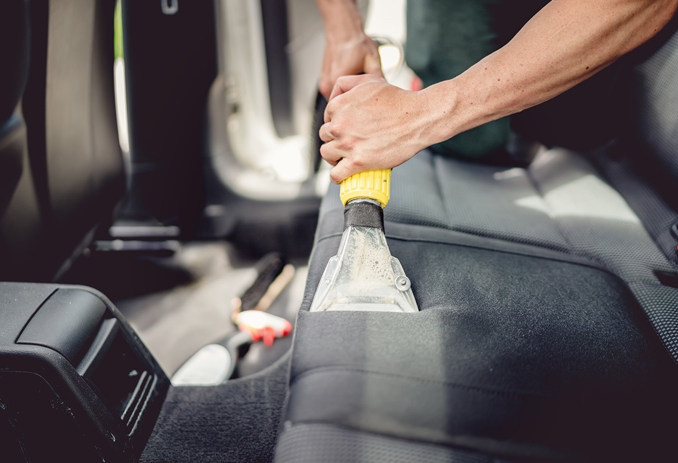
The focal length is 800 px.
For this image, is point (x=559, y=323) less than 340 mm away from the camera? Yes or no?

no

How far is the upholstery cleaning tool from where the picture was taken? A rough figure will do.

~743 mm

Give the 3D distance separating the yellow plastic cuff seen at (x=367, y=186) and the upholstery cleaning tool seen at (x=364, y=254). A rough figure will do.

~74 mm

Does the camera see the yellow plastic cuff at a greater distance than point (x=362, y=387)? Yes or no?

yes

